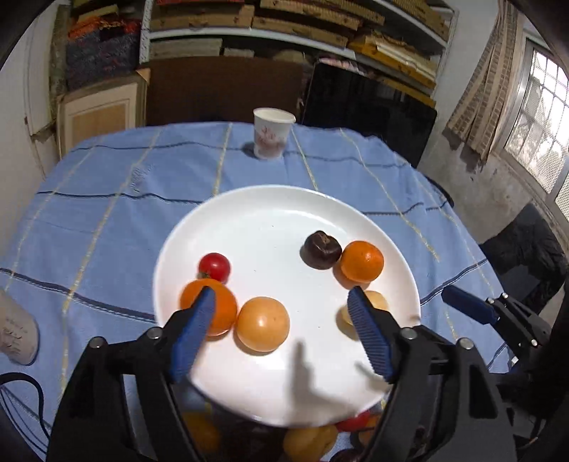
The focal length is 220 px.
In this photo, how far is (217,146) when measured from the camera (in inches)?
15.11

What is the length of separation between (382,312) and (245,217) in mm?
190

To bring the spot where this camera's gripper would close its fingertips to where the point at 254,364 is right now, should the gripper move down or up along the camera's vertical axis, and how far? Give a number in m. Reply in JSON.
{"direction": "down", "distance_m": 0.069}

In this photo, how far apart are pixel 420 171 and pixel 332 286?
1.732m

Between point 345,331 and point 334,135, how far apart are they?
0.494 meters

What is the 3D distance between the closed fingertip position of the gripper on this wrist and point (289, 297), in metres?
0.077

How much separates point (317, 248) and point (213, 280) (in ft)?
0.364

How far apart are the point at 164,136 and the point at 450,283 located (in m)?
0.590

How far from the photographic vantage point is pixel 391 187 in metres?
0.411

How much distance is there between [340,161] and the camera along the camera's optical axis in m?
0.435

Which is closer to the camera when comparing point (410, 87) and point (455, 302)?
point (455, 302)

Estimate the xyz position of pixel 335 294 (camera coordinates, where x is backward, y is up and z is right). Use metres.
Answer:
(-0.213, -0.062, 0.055)

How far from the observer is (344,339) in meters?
0.181

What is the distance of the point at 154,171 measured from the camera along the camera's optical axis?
0.301 meters

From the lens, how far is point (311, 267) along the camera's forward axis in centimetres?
23.0

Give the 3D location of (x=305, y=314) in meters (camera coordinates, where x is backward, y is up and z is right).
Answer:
(-0.193, -0.075, 0.023)

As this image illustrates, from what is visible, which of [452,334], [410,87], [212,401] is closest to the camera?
[212,401]

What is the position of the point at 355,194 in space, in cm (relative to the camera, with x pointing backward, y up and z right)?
(-36.1, 6.9, 12.9)

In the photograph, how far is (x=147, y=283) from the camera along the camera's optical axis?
184mm

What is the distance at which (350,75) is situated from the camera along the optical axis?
905 millimetres

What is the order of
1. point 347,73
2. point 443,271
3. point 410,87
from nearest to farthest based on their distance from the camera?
point 443,271
point 347,73
point 410,87

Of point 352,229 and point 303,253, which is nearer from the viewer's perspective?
point 303,253

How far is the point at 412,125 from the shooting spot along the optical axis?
1.180 m

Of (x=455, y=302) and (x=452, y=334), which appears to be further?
(x=452, y=334)

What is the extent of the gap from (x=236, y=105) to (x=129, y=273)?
1.094m

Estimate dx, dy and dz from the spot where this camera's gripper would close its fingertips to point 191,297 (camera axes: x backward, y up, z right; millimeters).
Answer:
(-8, -9, -62)

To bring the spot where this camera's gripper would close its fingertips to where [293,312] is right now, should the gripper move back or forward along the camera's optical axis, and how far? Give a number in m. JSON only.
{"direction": "forward", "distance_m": 0.062}
